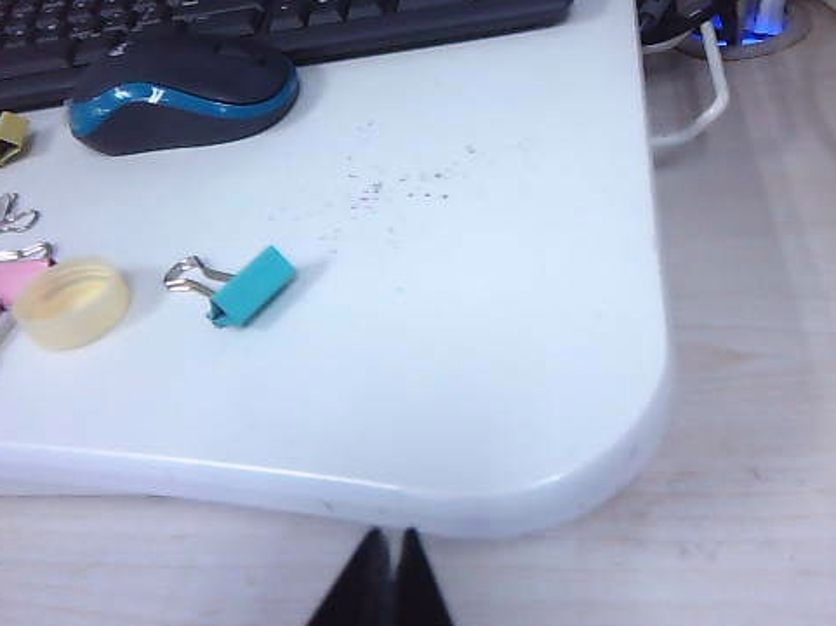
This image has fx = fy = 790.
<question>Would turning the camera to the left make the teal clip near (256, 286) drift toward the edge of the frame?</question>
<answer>No.</answer>
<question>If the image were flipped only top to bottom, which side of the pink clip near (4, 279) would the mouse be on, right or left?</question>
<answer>Right.</answer>
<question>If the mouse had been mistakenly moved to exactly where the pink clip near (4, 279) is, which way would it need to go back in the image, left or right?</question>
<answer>Right.</answer>
